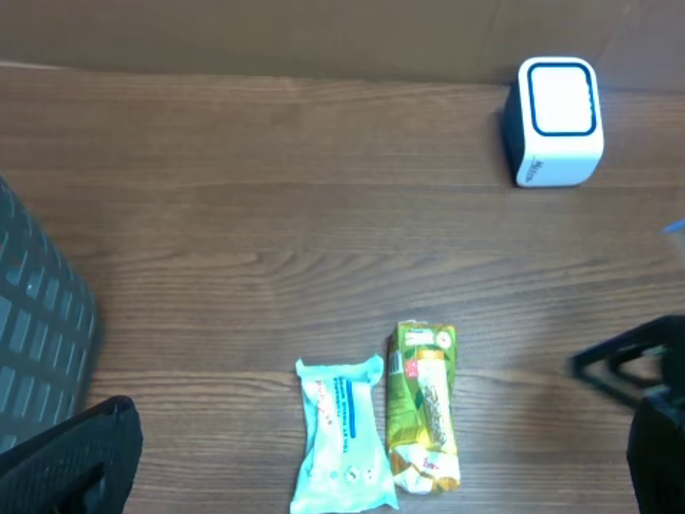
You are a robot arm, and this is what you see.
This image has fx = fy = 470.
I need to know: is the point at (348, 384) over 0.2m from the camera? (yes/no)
yes

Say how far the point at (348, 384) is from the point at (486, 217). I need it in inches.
around 9.4in

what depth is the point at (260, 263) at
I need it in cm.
around 48.0cm

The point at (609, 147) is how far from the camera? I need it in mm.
around 548mm

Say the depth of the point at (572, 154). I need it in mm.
around 475mm

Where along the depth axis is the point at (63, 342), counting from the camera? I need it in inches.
around 14.1in

